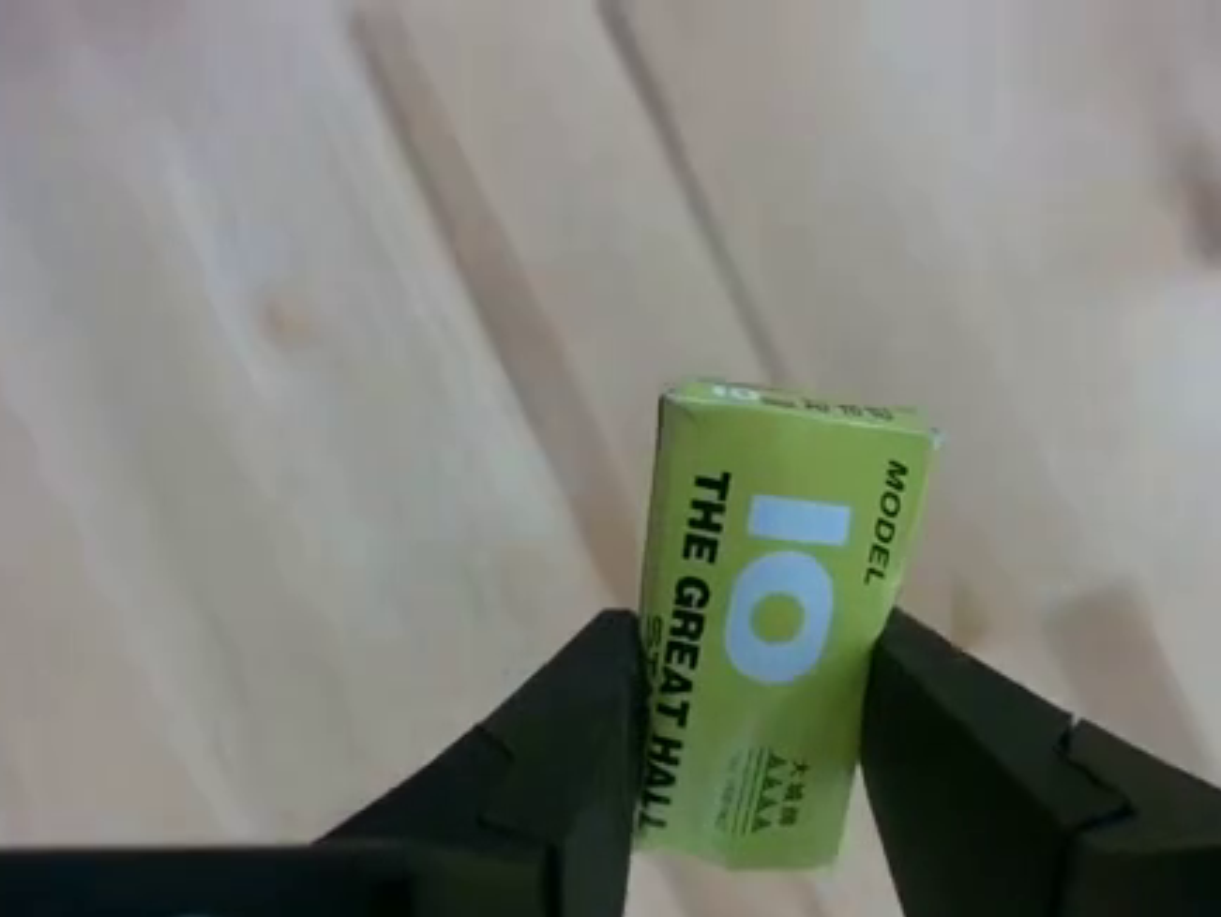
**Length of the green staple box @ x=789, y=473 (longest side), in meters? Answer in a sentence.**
The object referred to as the green staple box @ x=789, y=473 is roughly 0.052 m long.

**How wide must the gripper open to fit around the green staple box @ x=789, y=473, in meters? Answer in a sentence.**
A gripper closing on the green staple box @ x=789, y=473 needs an opening of about 0.024 m.

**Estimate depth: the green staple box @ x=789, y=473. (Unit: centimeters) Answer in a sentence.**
Measured from the camera, the green staple box @ x=789, y=473 is 8.9 cm away.

